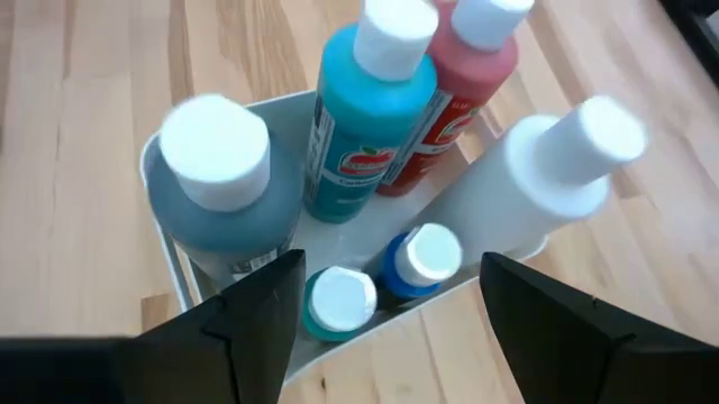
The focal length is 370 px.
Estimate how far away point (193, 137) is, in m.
0.095
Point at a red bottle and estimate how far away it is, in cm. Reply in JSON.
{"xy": [473, 46], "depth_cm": 16.6}
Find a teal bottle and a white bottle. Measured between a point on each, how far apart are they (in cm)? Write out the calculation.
Teal bottle: pixel (378, 74), depth ≈ 14.5 cm
White bottle: pixel (533, 186), depth ≈ 14.8 cm
Difference in the image plane ≈ 7.7 cm
Depth difference = 14.8 − 14.5 = 0.3 cm
Distance = √(difference in the image plane² + depth difference²) = √(7.7² + 0.3²) = 7.7 cm
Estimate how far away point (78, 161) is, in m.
0.245
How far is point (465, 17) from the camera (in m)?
0.161
